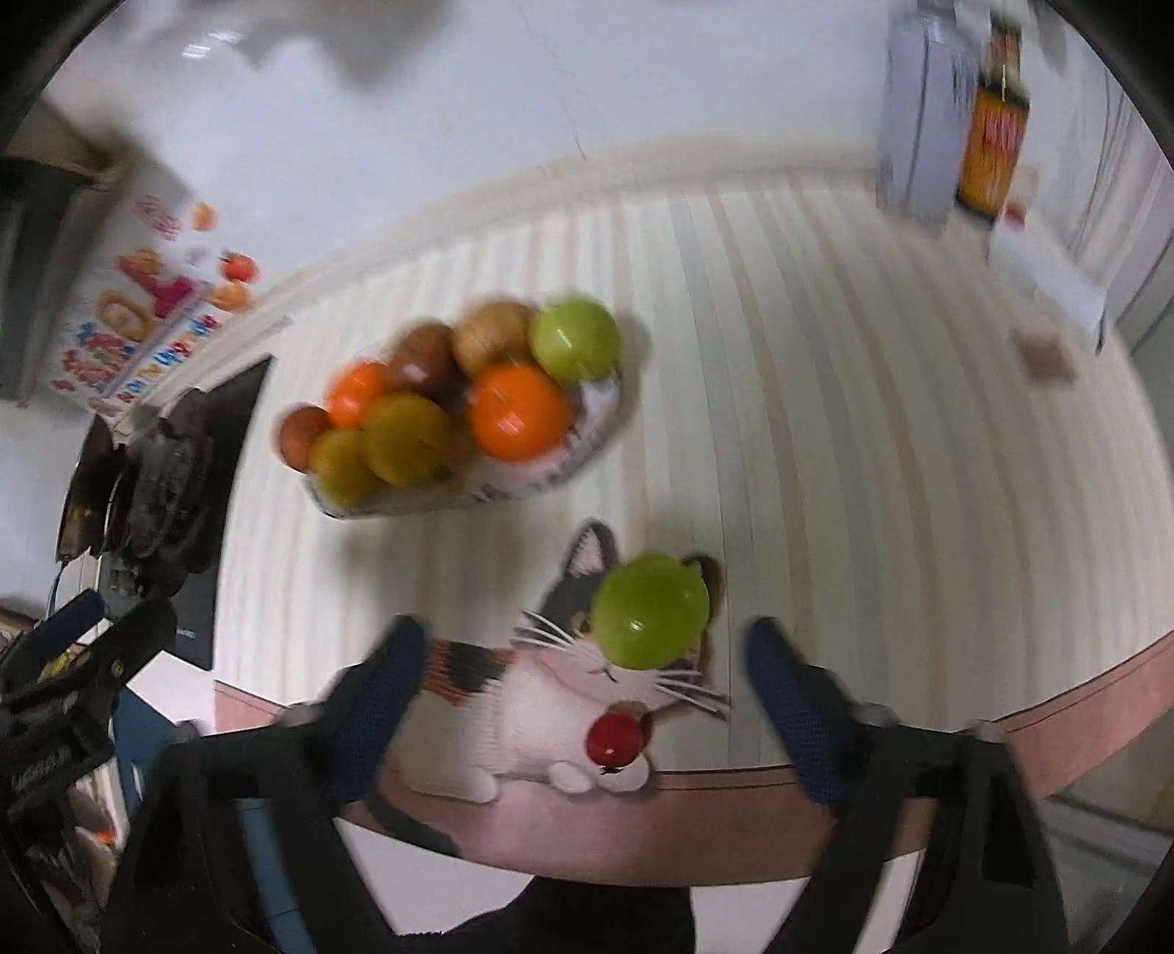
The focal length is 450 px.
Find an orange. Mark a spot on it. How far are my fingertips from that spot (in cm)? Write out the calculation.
Where the fingertips would meet: pixel (588, 623), depth ~ 12.9 cm
Orange: pixel (519, 415), depth ~ 25.8 cm
Ahead = object depth - fingertip depth = 25.8 - 12.9 = 12.9 cm
Right of the fingertips ~ -3.8 cm
Down from the fingertips ~ -8.4 cm
Distance = sqrt(ahead**2 + right**2 + down**2) = sqrt(12.9**2 + (-3.8)**2 + (-8.4)**2) = 15.9 cm
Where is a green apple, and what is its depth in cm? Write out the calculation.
Location: (650, 610)
Edges: (596, 638), (704, 584)
Size in the image = sqrt((704 - 596)**2 + (638 - 584)**2) = 121 px
Physical size ~ 6.0 cm
Depth = focal length * physical size / size in the image = 450 * 6.0 / 121 = 22.3 cm
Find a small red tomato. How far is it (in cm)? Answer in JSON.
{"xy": [613, 743], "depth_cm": 21.2}
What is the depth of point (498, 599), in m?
0.281
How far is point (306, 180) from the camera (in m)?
0.314
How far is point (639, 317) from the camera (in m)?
0.321
